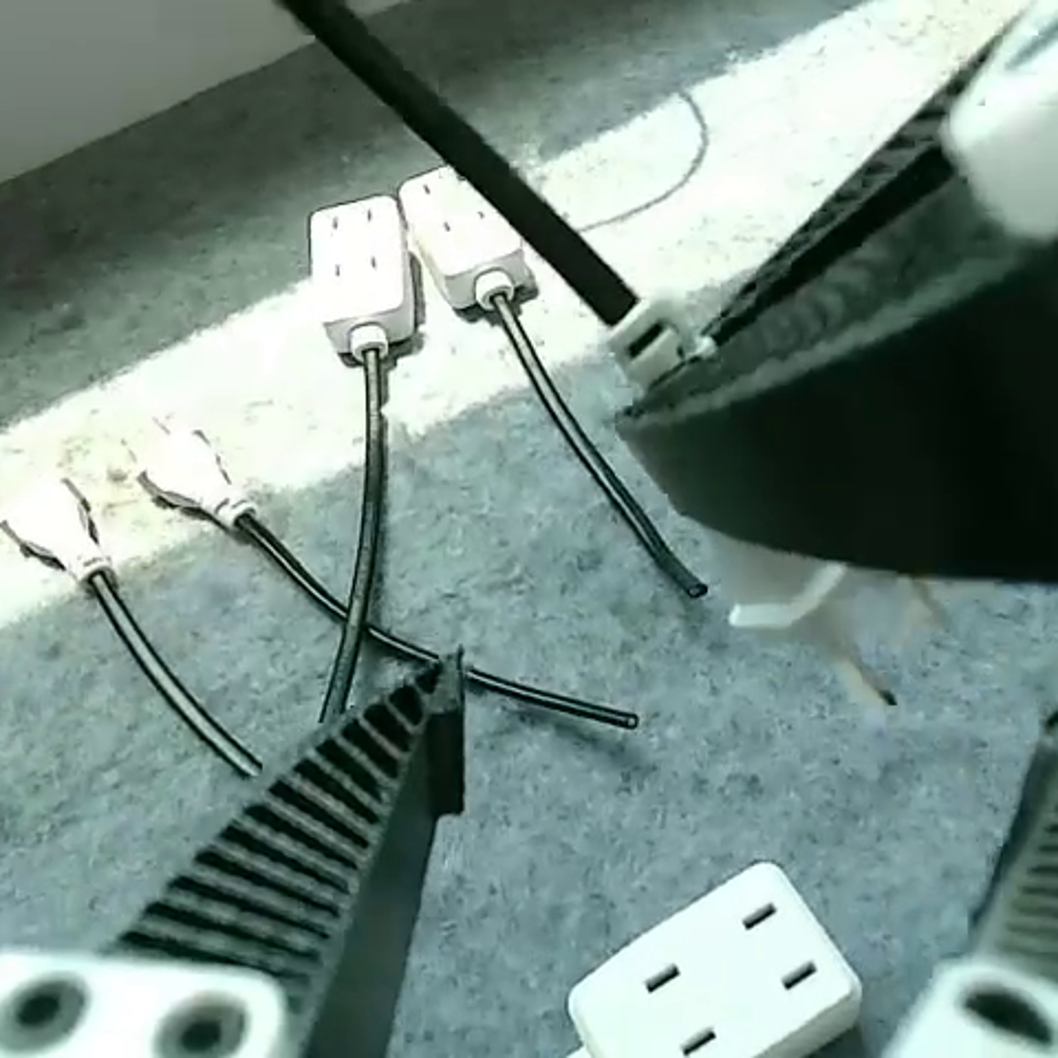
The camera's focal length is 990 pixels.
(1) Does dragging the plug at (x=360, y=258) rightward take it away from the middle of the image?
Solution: No
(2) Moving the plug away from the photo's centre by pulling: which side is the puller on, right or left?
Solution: Left
